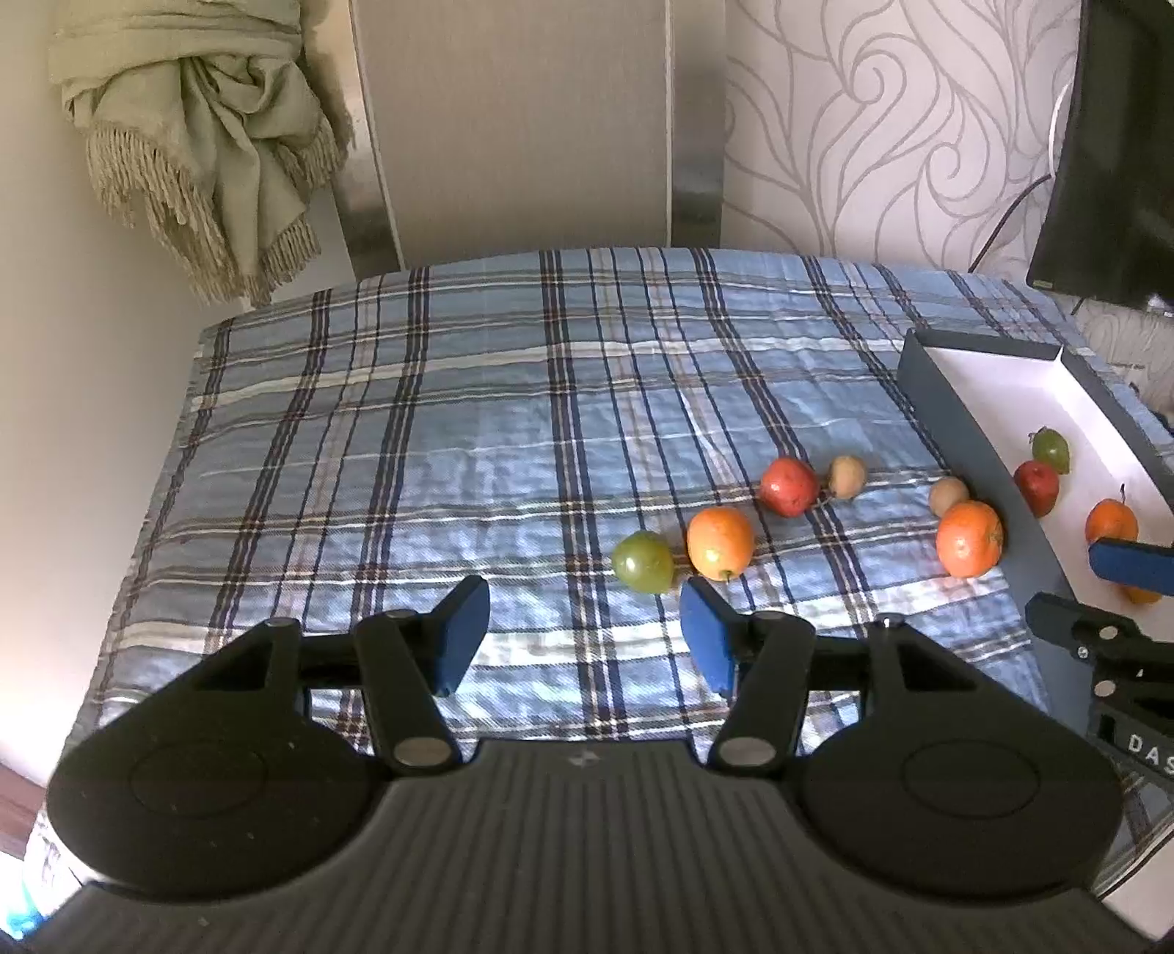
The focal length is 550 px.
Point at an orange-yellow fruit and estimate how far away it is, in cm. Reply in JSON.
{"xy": [720, 542], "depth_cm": 23.6}
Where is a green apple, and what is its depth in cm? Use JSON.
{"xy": [643, 561], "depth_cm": 23.5}
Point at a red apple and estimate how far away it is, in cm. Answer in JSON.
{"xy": [789, 486], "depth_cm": 25.7}
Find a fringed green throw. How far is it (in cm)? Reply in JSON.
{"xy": [198, 146], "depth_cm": 29.3}
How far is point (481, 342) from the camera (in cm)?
39.4
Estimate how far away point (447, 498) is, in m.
0.291
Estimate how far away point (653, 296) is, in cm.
41.7
